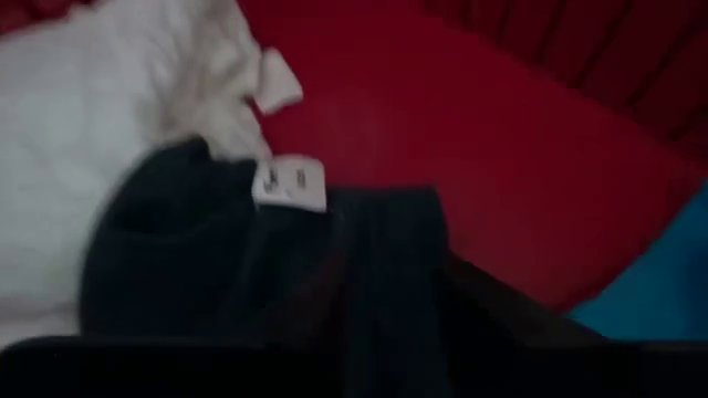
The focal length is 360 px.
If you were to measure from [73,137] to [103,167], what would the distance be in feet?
0.072

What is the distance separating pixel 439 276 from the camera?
9.5cm

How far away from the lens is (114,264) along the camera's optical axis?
0.153 metres

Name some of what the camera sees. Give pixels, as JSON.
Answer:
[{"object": "white tag", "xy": [290, 184]}]

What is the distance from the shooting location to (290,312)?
66 millimetres

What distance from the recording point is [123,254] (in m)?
0.155

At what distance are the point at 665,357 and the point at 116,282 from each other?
178 millimetres

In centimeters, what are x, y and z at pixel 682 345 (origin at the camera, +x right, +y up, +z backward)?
(3.2, -1.4, -3.6)

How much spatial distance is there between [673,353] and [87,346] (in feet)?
0.186

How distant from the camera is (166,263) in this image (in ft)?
0.525

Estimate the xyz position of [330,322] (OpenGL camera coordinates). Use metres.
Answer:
(-0.005, -0.024, -0.072)

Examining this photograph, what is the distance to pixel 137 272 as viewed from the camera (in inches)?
6.10

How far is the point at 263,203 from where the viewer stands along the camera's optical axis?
0.613 feet

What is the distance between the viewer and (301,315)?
0.065m
